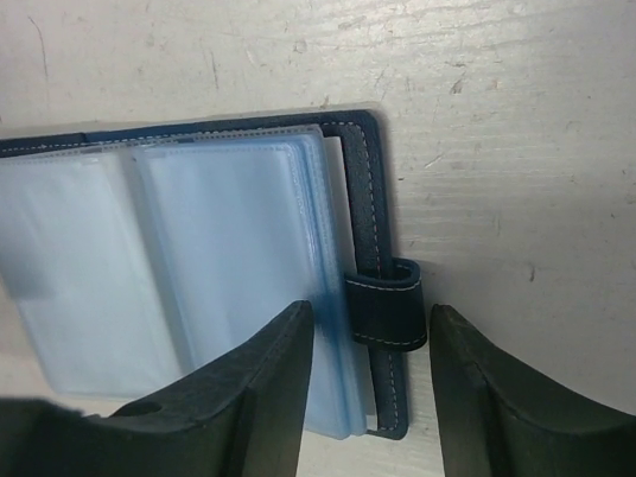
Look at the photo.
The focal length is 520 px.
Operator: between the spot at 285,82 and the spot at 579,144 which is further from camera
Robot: the spot at 285,82
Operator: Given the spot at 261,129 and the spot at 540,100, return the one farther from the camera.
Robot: the spot at 261,129
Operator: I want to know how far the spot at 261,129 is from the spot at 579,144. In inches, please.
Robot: about 3.3 inches
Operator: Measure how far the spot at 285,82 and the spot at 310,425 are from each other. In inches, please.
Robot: about 4.2 inches
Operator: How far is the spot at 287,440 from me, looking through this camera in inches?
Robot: about 4.1 inches
